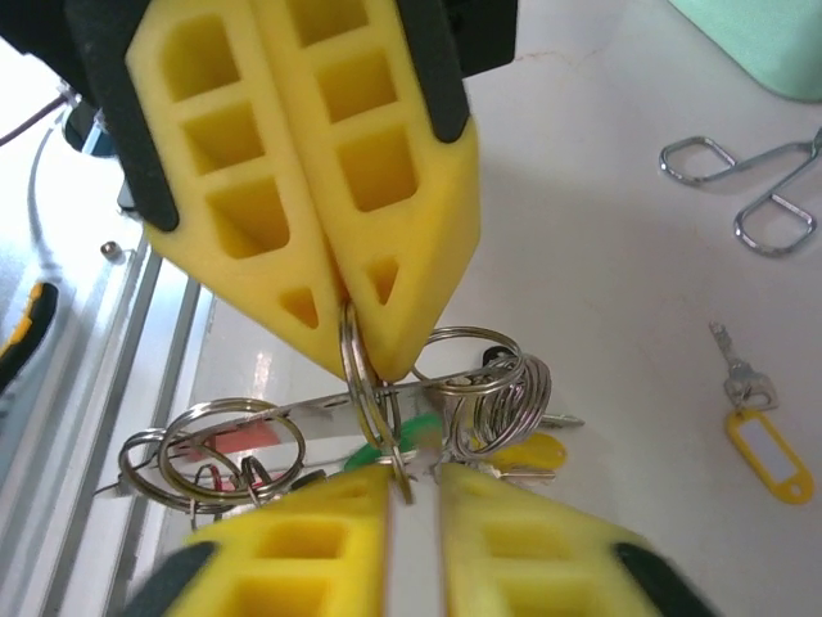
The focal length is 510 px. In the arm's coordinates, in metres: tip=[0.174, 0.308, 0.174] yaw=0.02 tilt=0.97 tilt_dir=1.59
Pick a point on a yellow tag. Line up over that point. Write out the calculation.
Yellow tag: pixel (777, 465)
Going straight down, the gripper lands at: (416, 548)
Gap right in the image: about 0.178 m
Gap up in the image: about 0.035 m
Image right, in the arm's axes = (cos(yaw), sin(yaw)) = (cos(0.02), sin(0.02)) = (1.000, 0.020)
Image up, in the arm's axes = (-sin(yaw), cos(yaw)) = (-0.020, 1.000)
Move = gap right * image right + gap up * image up = 0.178 * (1.000, 0.020) + 0.035 * (-0.020, 1.000) = (0.177, 0.039) m
Goal = tip + move = (0.174, 0.308) + (0.177, 0.039) = (0.351, 0.347) m
Distance to move = sqrt(0.177^2 + 0.039^2) = 0.181 m
Lined up to begin with (within 0.02 m)? 0.181 >= 0.02, so no
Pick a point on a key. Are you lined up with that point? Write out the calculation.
Key: pixel (749, 388)
Going straight down, the gripper lands at: (416, 548)
Gap right in the image: about 0.177 m
Gap up in the image: about 0.076 m
Image right, in the arm's axes = (cos(yaw), sin(yaw)) = (cos(0.02), sin(0.02)) = (1.000, 0.020)
Image up, in the arm's axes = (-sin(yaw), cos(yaw)) = (-0.020, 1.000)
Move = gap right * image right + gap up * image up = 0.177 * (1.000, 0.020) + 0.076 * (-0.020, 1.000) = (0.175, 0.080) m
Goal = tip + move = (0.174, 0.308) + (0.175, 0.080) = (0.349, 0.388) m
Distance to move = sqrt(0.175^2 + 0.080^2) = 0.192 m
Lined up (within 0.02 m)? 0.192 >= 0.02, so no
